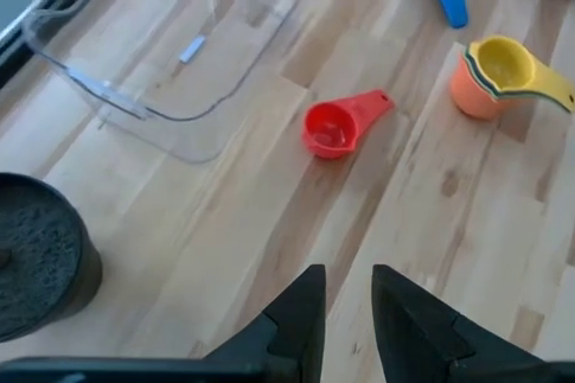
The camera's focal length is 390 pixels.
The arm's lateral step to align the jaws with the dark round pot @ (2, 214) is 24.4 centimetres to the left.
For the fingertips to be even with the dark round pot, the arm must advance 16.8 centimetres.
